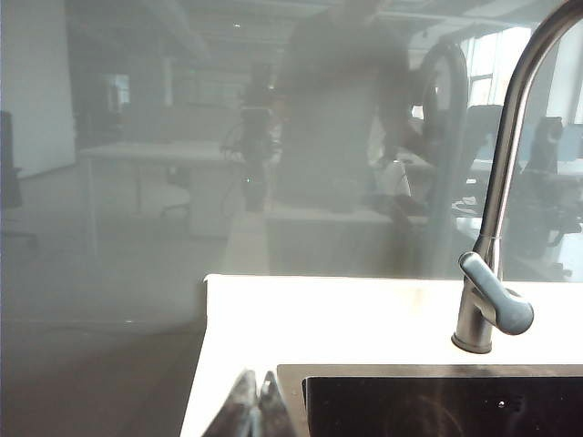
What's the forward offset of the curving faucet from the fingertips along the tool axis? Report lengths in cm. 28.3 cm.
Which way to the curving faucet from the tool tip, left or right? Right.
